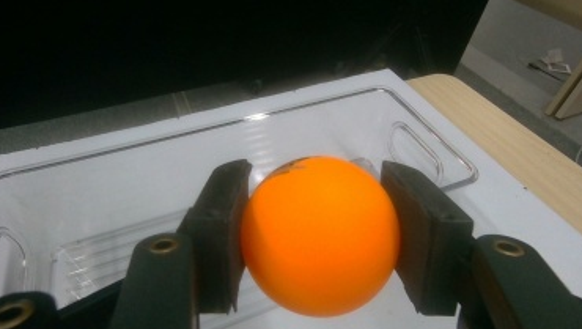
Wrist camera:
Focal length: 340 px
### closer one? the surface at <167, 76> / the surface at <318, 323>
Use a full sentence.
Of the two, the surface at <167, 76> and the surface at <318, 323>, the one nearest the camera is the surface at <318, 323>.

### Okay, how far behind the surface at <195, 156> does the surface at <54, 87> sit in inches? Use a full sentence.
How much farther the surface at <54, 87> is than the surface at <195, 156> from the camera: 33.2 inches.

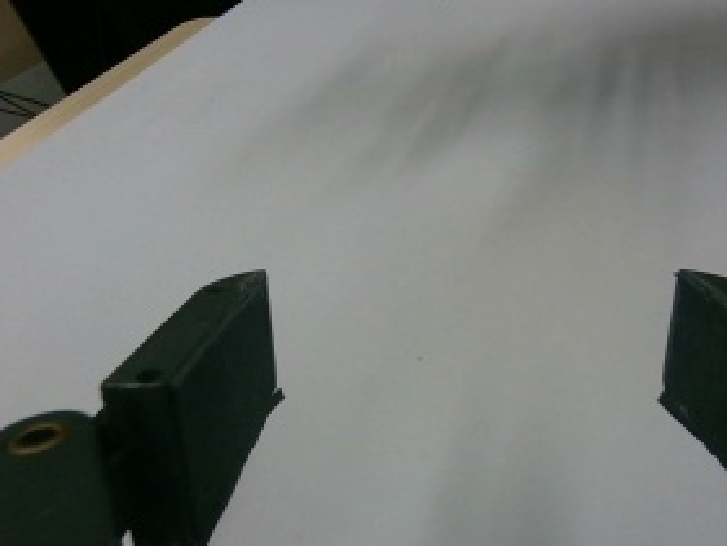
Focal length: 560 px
### closer one? the surface at <21, 404> / the surface at <448, 182>
Use a full sentence.
Of the two, the surface at <21, 404> and the surface at <448, 182>, the one nearest the camera is the surface at <21, 404>.

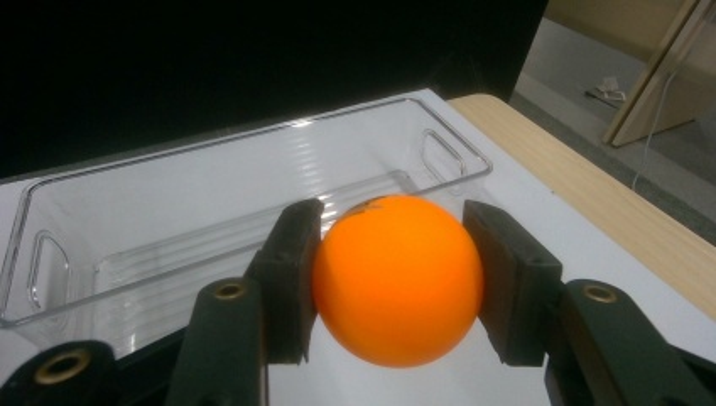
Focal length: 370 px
### closer one? the surface at <630, 117> / the surface at <292, 129>
Use a full sentence.
Of the two, the surface at <630, 117> and the surface at <292, 129>, the one nearest the camera is the surface at <292, 129>.

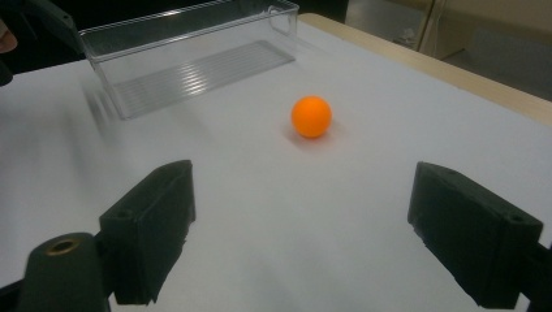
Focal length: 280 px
### closer one? the surface at <287, 74> / the surface at <259, 159>
Use a full sentence.
Of the two, the surface at <287, 74> and the surface at <259, 159>, the one nearest the camera is the surface at <259, 159>.

